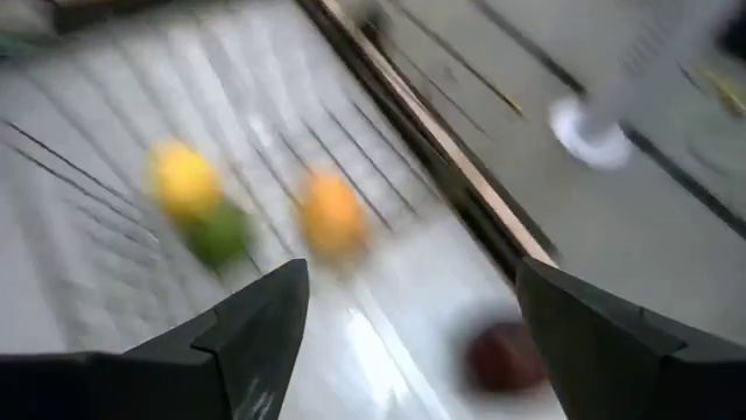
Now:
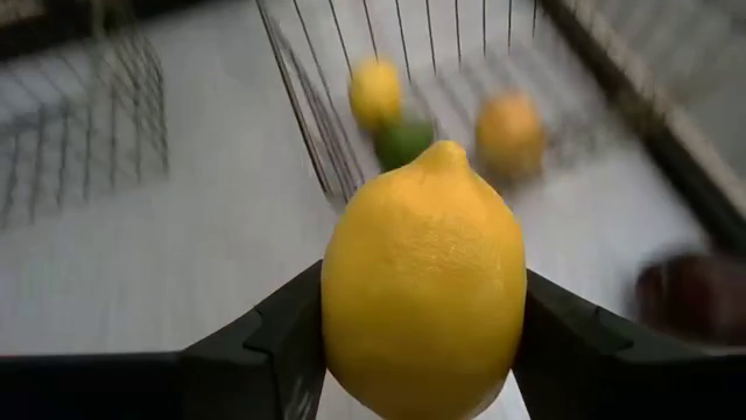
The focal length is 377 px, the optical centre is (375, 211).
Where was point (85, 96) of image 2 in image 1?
out of view
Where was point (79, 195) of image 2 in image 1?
out of view
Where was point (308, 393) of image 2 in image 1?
on the gripper
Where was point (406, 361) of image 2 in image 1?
out of view
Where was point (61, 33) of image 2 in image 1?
out of view
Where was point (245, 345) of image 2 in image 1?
on the gripper
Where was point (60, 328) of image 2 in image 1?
out of view
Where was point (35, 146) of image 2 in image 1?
out of view
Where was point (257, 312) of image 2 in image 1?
on the gripper
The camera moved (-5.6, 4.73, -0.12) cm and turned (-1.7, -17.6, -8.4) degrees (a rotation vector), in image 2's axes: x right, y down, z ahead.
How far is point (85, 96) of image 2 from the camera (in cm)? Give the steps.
Same point in image 1: out of view, so can't triangulate
Depth ≈ 47.5 cm
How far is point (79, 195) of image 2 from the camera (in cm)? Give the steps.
Same point in image 1: out of view, so can't triangulate
Depth ≈ 40.0 cm
